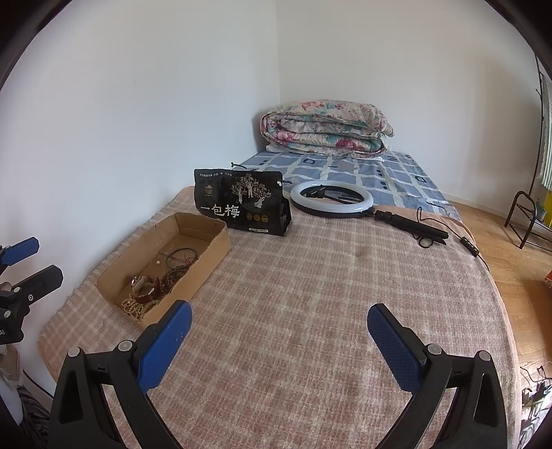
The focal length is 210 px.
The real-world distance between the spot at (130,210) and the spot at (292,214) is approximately 47.1 cm.
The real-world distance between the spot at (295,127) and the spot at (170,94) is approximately 72.8 cm.
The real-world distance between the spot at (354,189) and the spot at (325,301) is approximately 47.4 cm.
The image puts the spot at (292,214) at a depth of 56.0 cm.
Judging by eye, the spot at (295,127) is 106.9 cm from the camera.
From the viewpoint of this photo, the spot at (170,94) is 51.9 cm away.
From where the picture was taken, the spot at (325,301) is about 33.2 cm away.
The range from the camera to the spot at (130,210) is 51.0 cm.
